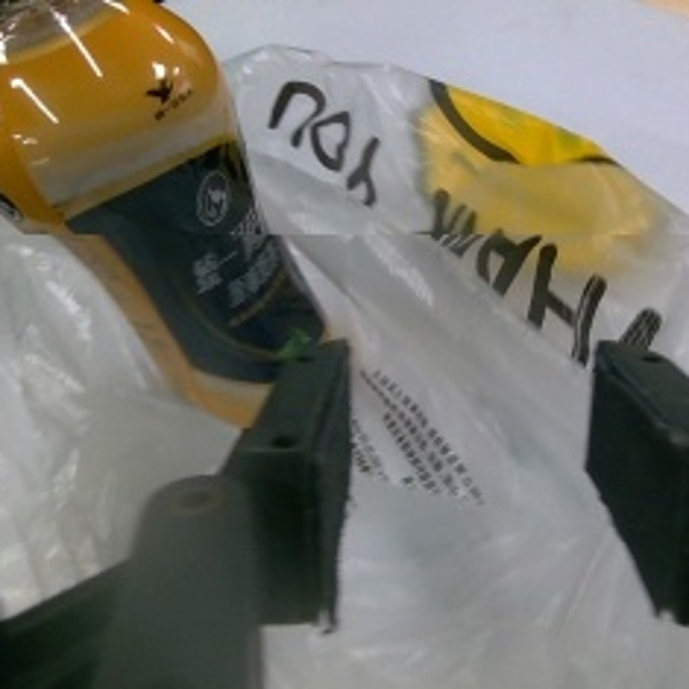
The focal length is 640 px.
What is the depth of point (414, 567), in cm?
18.5
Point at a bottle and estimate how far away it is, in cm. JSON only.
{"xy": [89, 109], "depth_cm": 12.4}
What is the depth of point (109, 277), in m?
0.16
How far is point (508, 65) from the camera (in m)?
0.36
